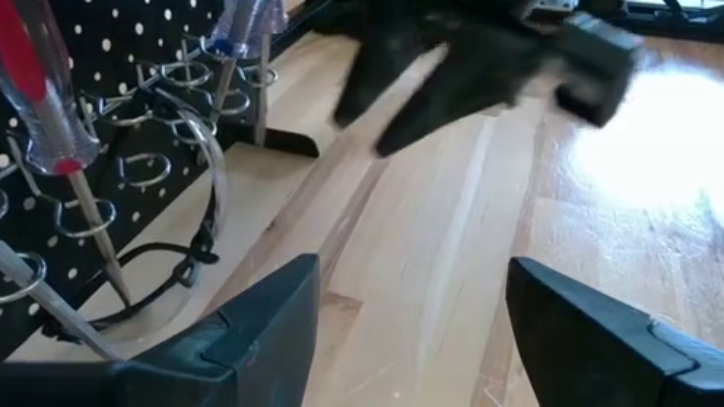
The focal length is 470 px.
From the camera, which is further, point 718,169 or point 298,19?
point 298,19

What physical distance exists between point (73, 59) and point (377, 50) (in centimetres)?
15.8

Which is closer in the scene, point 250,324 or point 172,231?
point 250,324

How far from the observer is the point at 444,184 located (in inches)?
14.82

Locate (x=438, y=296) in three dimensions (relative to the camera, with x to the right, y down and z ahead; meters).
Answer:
(0.047, 0.057, 0.291)

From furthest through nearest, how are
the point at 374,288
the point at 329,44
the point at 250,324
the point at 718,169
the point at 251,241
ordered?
the point at 329,44 > the point at 718,169 > the point at 251,241 > the point at 374,288 > the point at 250,324

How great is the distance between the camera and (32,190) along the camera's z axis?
0.760 feet

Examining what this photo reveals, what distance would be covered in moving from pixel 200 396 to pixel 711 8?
77.6cm

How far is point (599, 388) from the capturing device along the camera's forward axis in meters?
0.069

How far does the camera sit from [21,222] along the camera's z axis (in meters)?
0.233

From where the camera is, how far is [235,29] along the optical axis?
0.267 meters

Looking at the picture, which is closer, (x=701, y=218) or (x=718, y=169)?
(x=701, y=218)

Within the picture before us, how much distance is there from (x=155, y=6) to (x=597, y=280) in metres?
0.323

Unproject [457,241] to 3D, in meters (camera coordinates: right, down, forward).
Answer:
(0.066, 0.026, 0.328)

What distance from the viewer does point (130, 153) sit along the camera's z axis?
0.933ft

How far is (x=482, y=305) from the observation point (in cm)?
28.6

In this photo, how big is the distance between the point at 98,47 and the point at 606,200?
1.168ft

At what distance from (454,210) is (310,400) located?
175 millimetres

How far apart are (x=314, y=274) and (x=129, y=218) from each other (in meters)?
0.247

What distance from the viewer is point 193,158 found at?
0.350 m

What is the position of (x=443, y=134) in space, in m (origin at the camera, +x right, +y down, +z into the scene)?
(0.074, -0.063, 0.434)

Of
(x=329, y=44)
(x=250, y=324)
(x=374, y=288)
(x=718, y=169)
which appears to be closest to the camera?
(x=250, y=324)

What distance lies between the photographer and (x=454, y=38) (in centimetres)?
22.5
